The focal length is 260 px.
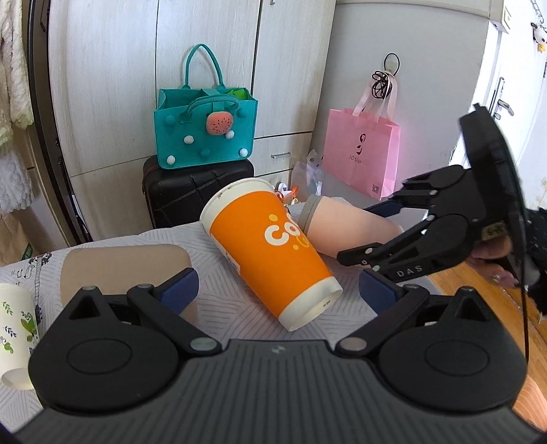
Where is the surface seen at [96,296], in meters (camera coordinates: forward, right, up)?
(0.076, -0.069, -0.033)

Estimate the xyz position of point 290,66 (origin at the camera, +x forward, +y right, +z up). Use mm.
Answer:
(870, 56, 557)

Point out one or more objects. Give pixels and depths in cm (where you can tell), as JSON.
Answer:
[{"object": "white leaf-print cup", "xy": [17, 328]}, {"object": "black suitcase", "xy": [195, 195], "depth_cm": 72.6}, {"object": "pink bag", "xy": [362, 154], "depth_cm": 82.2}, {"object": "brown cup", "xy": [127, 266], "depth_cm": 15.6}, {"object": "teal bag", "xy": [205, 130], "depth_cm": 65.2}, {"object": "pink cup", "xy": [345, 229], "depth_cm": 25.3}]

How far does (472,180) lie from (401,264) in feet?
0.341

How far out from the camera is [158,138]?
1.965ft

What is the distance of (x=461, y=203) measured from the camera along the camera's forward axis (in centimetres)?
16.5

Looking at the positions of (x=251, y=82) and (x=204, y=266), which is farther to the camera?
(x=251, y=82)

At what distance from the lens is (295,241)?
0.687 ft

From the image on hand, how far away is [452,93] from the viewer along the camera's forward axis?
1.760 ft

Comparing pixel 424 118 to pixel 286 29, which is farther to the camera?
pixel 286 29

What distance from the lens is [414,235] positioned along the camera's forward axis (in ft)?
0.601

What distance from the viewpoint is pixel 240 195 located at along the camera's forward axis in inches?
9.12

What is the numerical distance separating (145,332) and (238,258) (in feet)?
0.504

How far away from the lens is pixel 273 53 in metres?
0.797

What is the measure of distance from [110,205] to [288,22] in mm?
928

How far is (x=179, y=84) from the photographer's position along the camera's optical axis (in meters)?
0.697

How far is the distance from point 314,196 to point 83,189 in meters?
0.814
